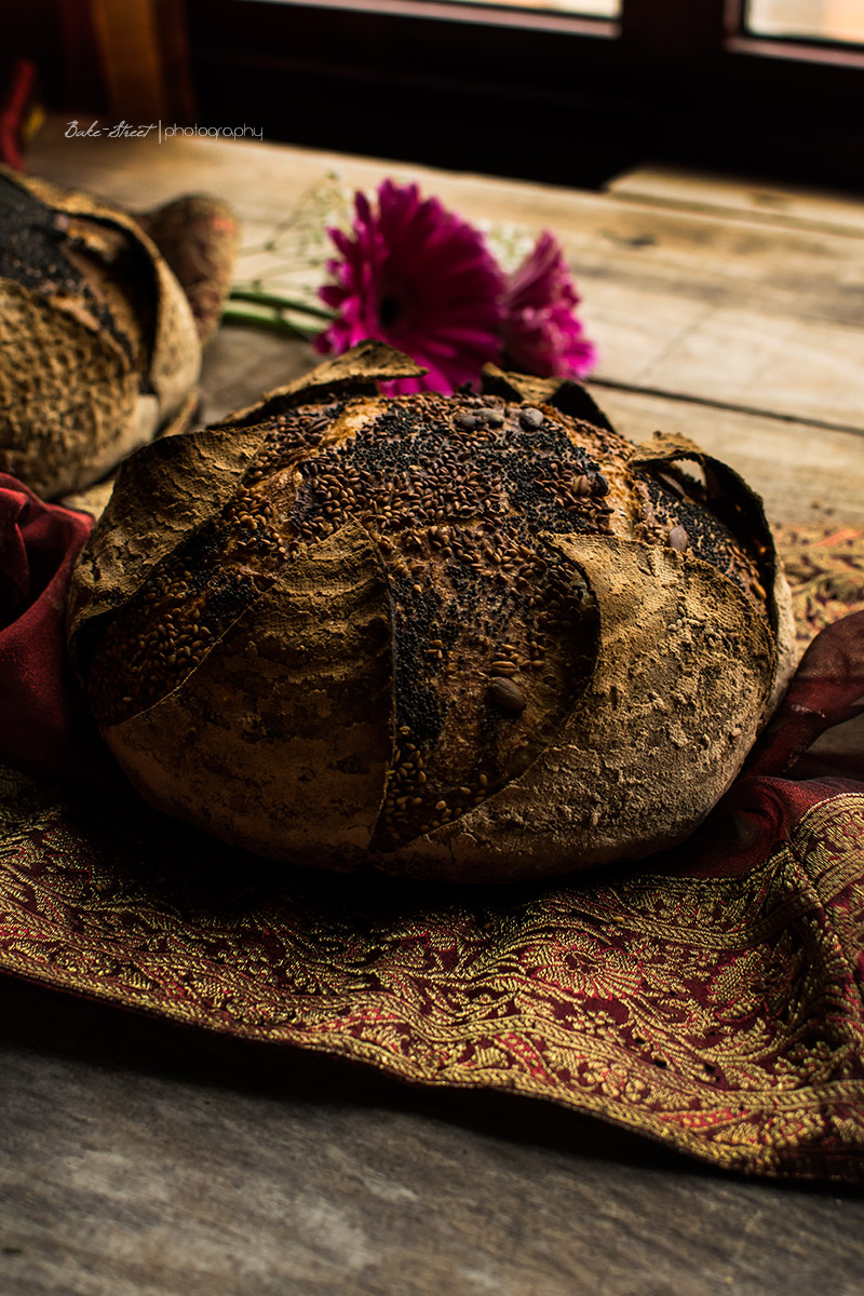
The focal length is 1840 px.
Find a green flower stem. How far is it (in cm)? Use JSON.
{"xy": [279, 302], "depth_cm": 90.9}
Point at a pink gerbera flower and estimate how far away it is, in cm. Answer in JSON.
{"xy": [416, 286], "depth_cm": 77.3}
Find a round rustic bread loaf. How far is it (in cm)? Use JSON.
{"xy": [432, 629], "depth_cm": 54.0}
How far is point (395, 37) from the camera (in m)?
1.241
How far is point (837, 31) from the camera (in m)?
1.058
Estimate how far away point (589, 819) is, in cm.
53.9
